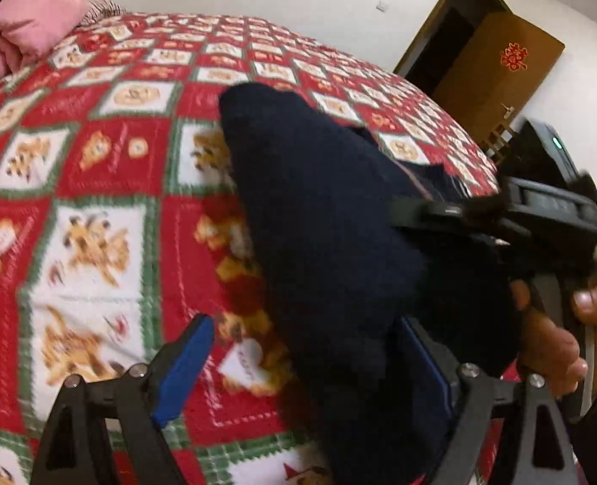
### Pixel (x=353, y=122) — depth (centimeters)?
38.2cm

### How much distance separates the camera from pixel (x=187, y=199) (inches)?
6.6in

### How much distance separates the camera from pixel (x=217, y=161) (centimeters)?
19.9cm

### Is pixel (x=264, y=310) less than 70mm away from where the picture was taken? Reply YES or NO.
NO

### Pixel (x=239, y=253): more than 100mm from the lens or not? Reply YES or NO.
YES

